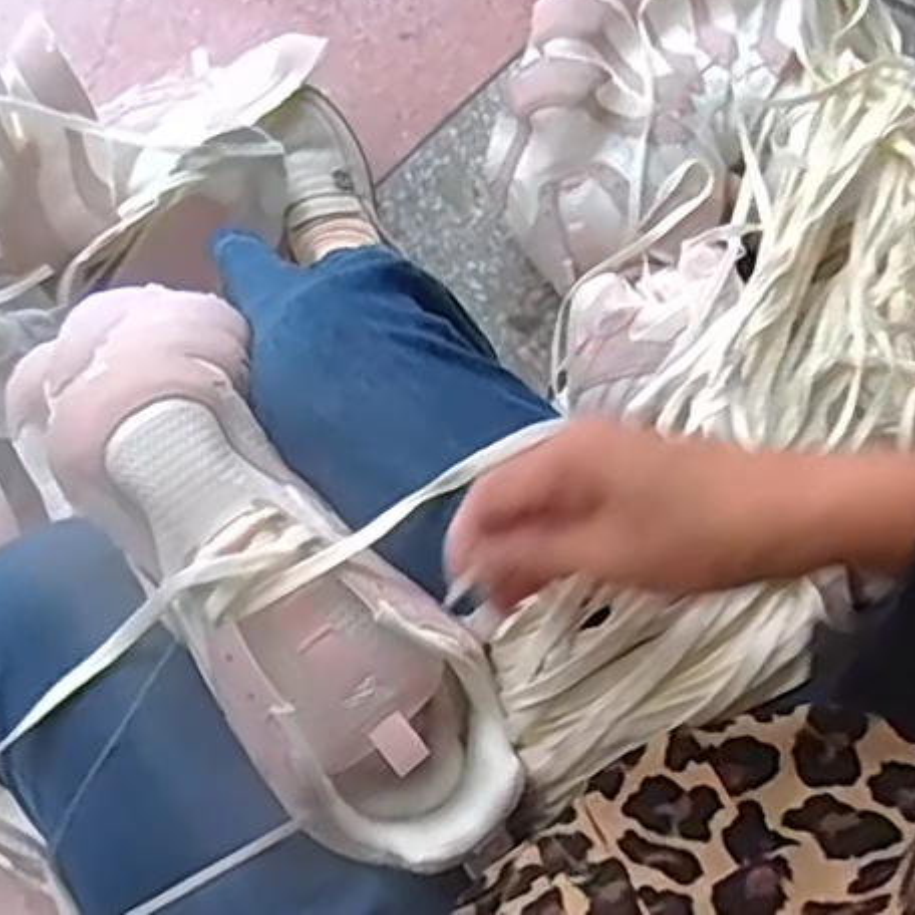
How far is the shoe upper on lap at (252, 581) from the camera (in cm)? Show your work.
Opposite edges: (72, 311), (468, 855)
Actual size ≈ 29.2 cm
Size in pixels = √((468 − 72)² + (855 − 311)²) = 673 px
Focal length ≈ 1130 px
Depth = focal length × actual size ÷ size in pixels = 1130 × 29.2 ÷ 673 = 49.0 cm
